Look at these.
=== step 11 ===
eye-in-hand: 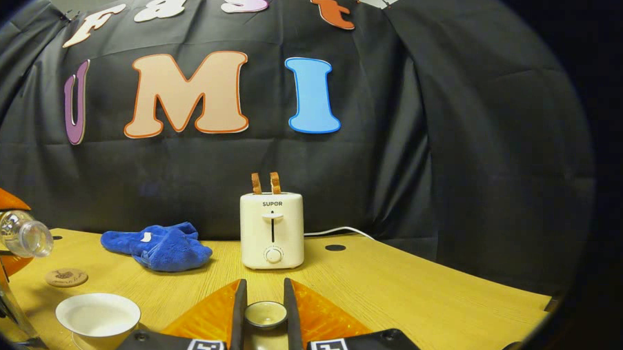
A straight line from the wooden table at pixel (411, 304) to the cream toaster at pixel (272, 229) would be 29 centimeters long.
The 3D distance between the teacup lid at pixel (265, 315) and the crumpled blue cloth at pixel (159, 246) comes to 38 centimeters.
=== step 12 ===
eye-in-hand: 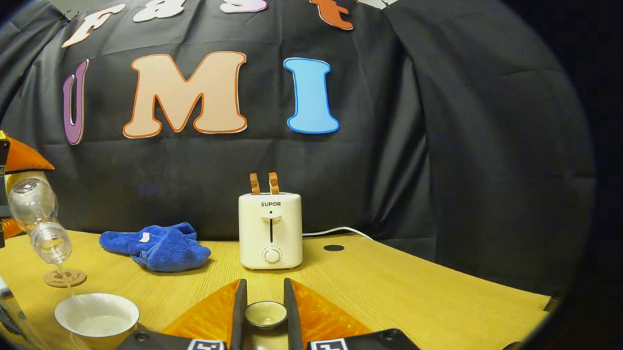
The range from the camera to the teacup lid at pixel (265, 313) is 10 centimeters.
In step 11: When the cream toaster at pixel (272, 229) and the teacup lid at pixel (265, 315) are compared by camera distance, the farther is the cream toaster.
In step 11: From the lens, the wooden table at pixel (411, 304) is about 25 centimeters away.
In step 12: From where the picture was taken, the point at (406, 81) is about 74 centimeters away.
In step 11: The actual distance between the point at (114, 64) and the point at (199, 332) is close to 89 centimeters.
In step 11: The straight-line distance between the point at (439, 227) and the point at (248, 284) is 66 centimeters.
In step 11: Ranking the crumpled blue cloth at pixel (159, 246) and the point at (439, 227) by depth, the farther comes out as the point at (439, 227).
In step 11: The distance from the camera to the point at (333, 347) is 6 centimeters.
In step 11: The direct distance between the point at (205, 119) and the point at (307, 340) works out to 66 centimeters.
